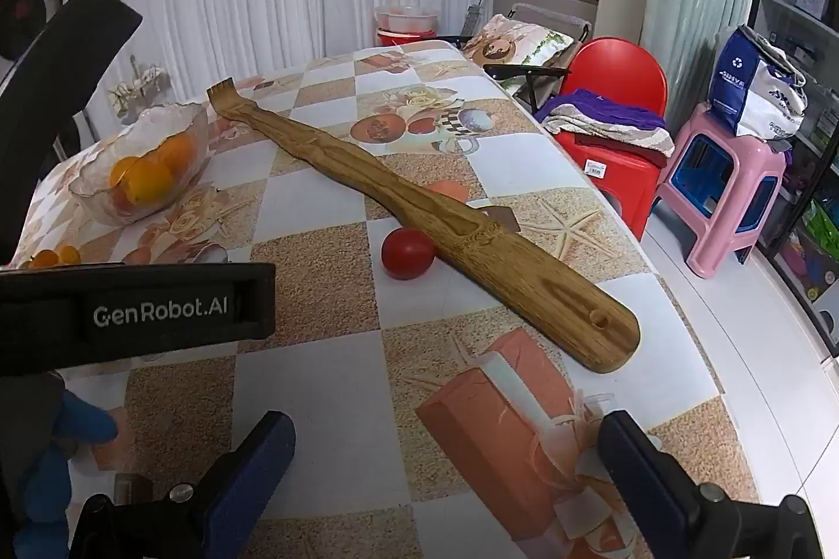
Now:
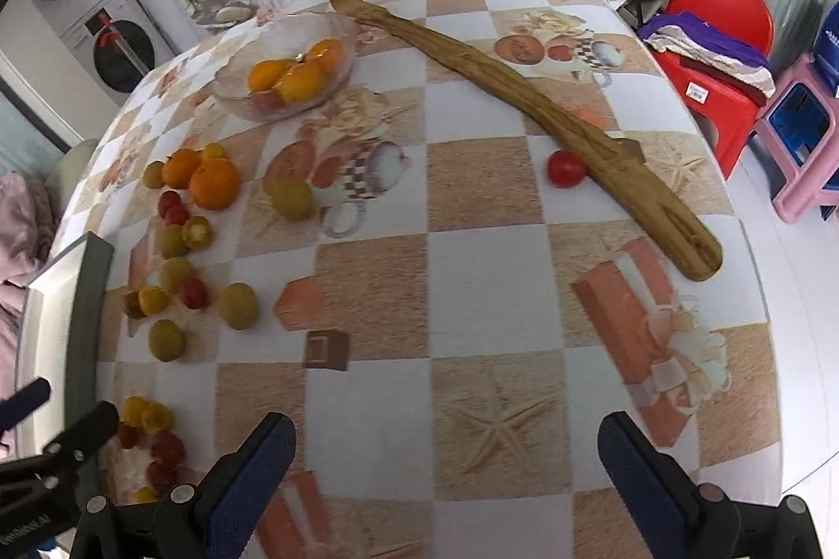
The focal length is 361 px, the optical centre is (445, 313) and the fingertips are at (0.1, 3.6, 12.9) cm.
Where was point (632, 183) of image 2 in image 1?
[499, 258]
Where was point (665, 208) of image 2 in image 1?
[549, 282]
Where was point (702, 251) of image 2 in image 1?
[609, 330]
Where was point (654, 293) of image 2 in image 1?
[546, 403]
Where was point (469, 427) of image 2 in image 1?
out of view
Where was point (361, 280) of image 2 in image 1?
[166, 414]
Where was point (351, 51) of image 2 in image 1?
[204, 147]
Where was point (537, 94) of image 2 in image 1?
[383, 172]
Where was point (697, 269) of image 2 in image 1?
[604, 356]
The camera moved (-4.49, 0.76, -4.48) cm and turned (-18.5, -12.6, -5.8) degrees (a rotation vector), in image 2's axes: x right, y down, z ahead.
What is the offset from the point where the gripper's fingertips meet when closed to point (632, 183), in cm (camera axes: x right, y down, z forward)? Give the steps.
Same point in image 1: (499, 258)
Lens distortion: too large to triangulate
Estimated depth: about 16.6 cm
Right of the camera: about 10.1 cm
Down from the camera: about -7.0 cm
Offset = (right, down, depth) - fingertips = (10.1, -7.0, 16.6) - (0.1, 3.6, 12.9) = (10.0, -10.6, 3.7) cm
Between the fingers? no
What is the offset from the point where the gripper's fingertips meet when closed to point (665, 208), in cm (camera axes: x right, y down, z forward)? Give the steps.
Same point in image 1: (549, 282)
Lens distortion: too large to triangulate
Estimated depth: about 15.9 cm
Right of the camera: about 11.7 cm
Down from the camera: about -5.6 cm
Offset = (right, down, depth) - fingertips = (11.7, -5.6, 15.9) - (0.1, 3.6, 12.9) = (11.6, -9.2, 3.0) cm
Between the fingers? no
